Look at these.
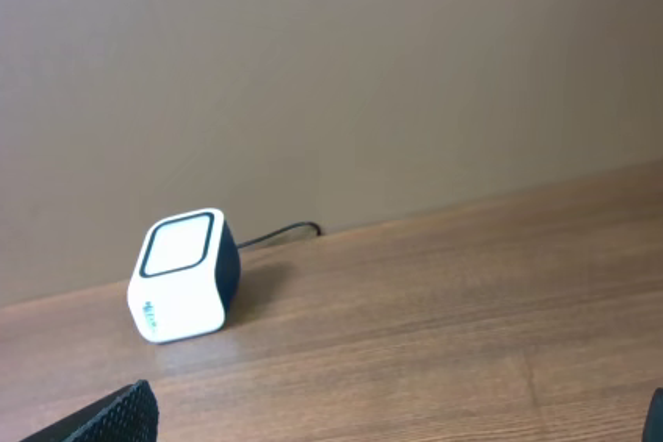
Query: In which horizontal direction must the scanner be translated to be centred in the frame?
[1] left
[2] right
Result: 2
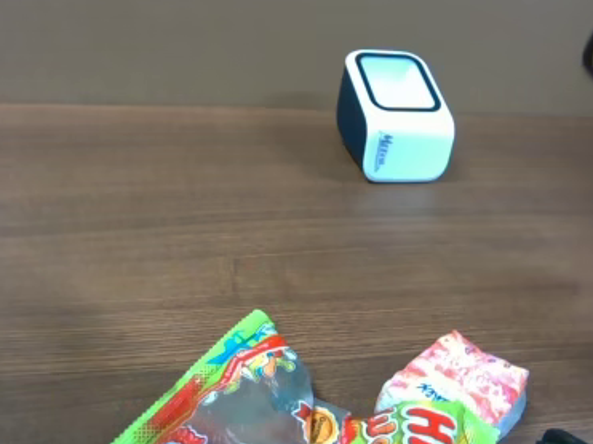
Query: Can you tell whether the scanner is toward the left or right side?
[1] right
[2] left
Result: 1
